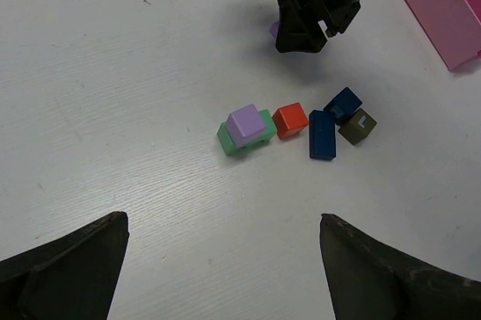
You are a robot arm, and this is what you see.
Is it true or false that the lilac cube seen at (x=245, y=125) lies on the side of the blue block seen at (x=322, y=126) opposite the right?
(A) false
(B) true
B
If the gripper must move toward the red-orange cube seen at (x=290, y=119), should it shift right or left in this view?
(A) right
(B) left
A
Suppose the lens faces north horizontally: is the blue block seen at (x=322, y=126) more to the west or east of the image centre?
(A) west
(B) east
B
